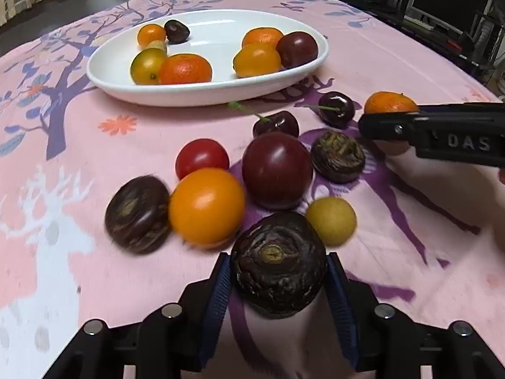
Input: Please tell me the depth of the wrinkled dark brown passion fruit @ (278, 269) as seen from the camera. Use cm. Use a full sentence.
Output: The camera sees the wrinkled dark brown passion fruit @ (278, 269) at a depth of 10.4 cm.
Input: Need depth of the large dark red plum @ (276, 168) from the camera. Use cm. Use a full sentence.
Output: The large dark red plum @ (276, 168) sits 13.2 cm from the camera.
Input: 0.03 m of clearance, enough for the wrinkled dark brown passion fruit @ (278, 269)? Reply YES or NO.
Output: NO
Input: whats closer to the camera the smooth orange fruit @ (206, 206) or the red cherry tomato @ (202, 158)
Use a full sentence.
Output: Depth-wise, of the smooth orange fruit @ (206, 206) and the red cherry tomato @ (202, 158), the nearer is the smooth orange fruit.
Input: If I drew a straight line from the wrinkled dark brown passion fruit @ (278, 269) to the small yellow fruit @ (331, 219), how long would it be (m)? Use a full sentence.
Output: The vector from the wrinkled dark brown passion fruit @ (278, 269) to the small yellow fruit @ (331, 219) has a length of 0.040 m.
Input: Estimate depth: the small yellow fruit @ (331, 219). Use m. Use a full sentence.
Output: The small yellow fruit @ (331, 219) appears at a camera distance of 0.129 m.
